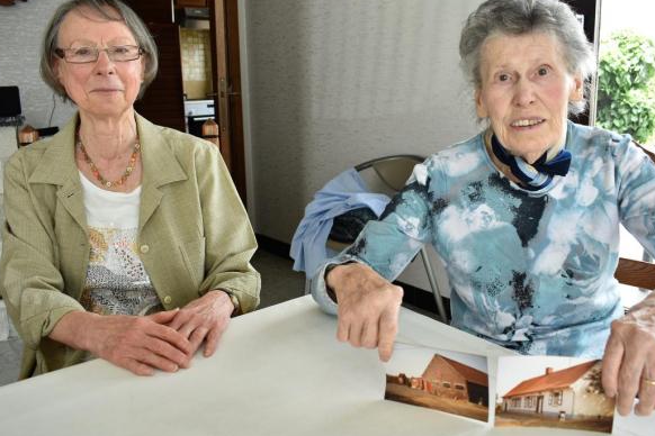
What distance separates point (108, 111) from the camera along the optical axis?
1.54 metres

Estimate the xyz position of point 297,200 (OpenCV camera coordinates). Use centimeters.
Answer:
(-20, -12, 429)

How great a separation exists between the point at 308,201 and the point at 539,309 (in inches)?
119

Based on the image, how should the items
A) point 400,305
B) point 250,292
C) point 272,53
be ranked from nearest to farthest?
1. point 400,305
2. point 250,292
3. point 272,53

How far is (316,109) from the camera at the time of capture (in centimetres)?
397

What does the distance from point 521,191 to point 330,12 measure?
108 inches

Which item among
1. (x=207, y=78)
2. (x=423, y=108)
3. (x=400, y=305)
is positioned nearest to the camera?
(x=400, y=305)

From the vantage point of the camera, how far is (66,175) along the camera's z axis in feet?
4.86

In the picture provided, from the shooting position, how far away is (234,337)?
120 centimetres

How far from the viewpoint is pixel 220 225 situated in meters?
1.59

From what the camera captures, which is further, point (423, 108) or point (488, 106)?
point (423, 108)

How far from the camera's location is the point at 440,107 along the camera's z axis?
3079 mm

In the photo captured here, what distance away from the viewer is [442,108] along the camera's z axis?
3067 mm

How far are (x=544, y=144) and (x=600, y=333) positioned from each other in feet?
1.28

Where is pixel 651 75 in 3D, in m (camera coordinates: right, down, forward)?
(1.27, -0.56, 2.44)

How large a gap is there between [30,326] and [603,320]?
3.78ft

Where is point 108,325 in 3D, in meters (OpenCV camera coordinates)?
(-0.41, 0.20, 1.20)

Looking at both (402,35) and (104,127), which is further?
(402,35)

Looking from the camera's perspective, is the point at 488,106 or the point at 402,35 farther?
the point at 402,35

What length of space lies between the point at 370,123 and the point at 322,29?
2.34ft

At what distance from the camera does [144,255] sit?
1499 mm

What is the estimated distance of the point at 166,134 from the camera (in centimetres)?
164

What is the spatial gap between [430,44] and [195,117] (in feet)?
17.2
